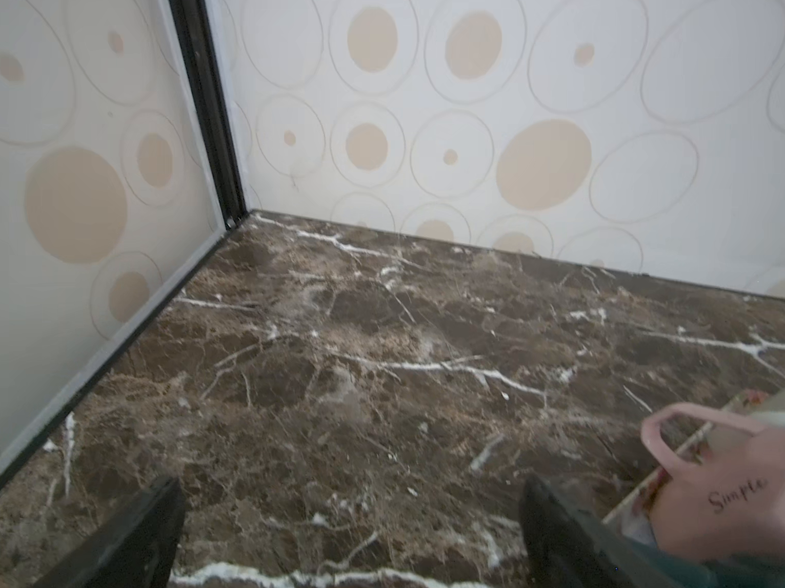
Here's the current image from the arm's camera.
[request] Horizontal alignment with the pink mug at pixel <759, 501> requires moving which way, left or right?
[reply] right
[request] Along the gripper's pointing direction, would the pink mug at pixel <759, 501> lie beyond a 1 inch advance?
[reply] yes
